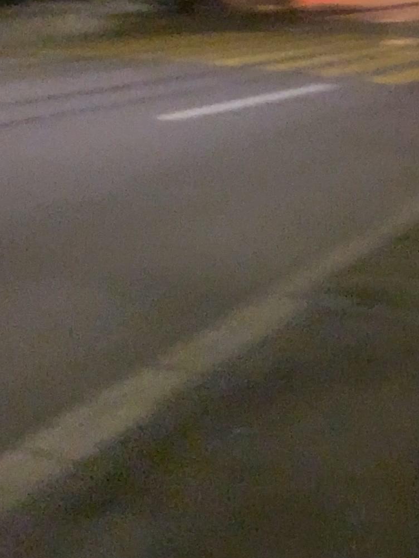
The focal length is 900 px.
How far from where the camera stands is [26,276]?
4.98m

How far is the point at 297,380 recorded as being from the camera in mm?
3513

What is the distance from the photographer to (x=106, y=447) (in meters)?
3.13

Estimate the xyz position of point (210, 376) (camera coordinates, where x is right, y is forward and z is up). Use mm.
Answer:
(6, 3636, -384)

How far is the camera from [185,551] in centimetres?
257

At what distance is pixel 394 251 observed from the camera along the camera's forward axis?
4.82 metres

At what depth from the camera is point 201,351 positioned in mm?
3923

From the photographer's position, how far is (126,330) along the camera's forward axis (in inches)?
169

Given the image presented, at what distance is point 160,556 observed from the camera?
2.56 metres

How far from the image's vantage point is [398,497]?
2.70m
